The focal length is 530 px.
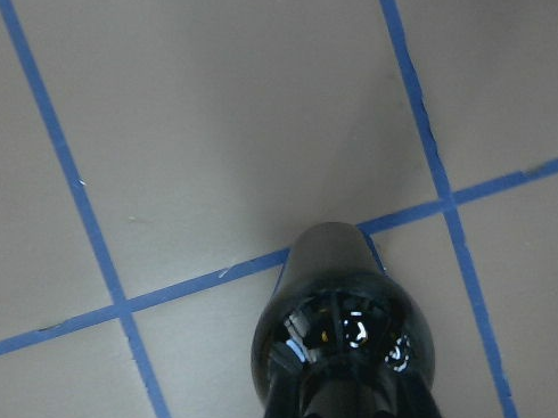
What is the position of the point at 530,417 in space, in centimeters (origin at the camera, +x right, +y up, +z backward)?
(18.2, -15.2, -37.2)

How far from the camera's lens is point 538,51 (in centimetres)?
34.4

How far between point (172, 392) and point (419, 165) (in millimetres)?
240

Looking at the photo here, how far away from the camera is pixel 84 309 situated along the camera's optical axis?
38.4 centimetres

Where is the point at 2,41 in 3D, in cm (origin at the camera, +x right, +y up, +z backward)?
(-18.6, 11.3, -36.6)

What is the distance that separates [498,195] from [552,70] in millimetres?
91

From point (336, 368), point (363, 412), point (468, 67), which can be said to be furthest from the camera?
point (468, 67)

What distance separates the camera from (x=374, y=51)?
0.35 meters

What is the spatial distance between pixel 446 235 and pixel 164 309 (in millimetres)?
206

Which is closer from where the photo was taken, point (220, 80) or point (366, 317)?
point (366, 317)

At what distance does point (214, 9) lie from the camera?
35.5 centimetres

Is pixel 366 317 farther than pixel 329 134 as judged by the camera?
No

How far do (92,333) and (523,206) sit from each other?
0.32m

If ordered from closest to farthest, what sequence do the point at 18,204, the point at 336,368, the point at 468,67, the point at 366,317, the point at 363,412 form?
the point at 363,412
the point at 336,368
the point at 366,317
the point at 468,67
the point at 18,204

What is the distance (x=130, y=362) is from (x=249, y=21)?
0.26 m

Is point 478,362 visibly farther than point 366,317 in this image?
Yes

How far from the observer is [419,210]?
360 millimetres

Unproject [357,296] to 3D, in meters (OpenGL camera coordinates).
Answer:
(0.030, -0.034, -0.201)

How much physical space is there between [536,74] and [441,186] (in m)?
0.10

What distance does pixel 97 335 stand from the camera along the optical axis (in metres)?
0.39

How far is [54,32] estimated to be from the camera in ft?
1.19

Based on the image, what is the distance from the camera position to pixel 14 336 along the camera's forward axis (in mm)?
390

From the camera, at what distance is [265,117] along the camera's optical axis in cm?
36.0
